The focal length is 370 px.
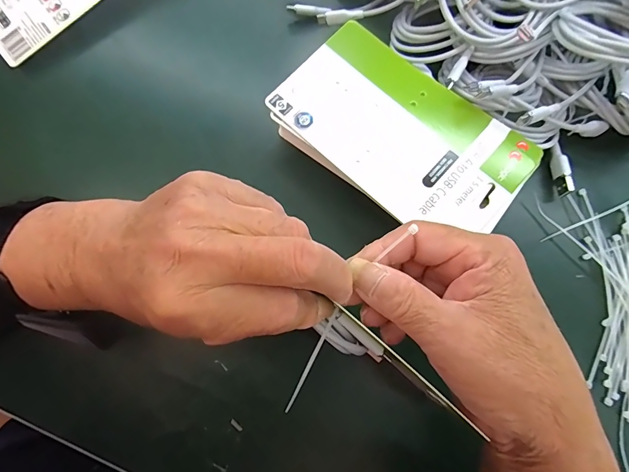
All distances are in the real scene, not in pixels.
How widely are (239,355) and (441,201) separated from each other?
188mm

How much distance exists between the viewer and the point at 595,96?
0.285m

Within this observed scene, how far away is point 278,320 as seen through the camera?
160mm

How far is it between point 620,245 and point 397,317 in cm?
22.3

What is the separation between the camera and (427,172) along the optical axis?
26.9cm

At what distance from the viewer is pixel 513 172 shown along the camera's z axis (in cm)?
26.5

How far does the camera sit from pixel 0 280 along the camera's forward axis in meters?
0.201

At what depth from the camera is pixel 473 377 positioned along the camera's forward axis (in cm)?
16.5

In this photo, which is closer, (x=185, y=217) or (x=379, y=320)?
(x=185, y=217)

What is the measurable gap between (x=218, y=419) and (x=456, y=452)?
0.559 feet

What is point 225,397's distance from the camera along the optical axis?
0.902ft

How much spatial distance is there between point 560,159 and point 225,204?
267 mm

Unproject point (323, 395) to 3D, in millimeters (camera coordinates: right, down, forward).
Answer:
(7, 122, 286)

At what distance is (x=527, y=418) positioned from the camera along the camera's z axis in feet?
0.531

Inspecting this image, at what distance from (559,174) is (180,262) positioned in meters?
0.290

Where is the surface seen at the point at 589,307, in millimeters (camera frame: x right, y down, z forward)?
(209, 55, 284)

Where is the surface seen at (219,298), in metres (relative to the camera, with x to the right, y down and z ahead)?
(-0.039, 0.025, 0.153)

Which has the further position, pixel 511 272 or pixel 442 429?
pixel 442 429

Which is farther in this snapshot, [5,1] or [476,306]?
[5,1]

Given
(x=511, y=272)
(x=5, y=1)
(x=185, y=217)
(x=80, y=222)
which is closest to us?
(x=185, y=217)

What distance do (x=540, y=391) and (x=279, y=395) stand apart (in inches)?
7.10

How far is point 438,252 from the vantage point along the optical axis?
0.635 feet

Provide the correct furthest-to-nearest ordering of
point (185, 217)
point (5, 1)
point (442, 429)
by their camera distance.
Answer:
1. point (5, 1)
2. point (442, 429)
3. point (185, 217)
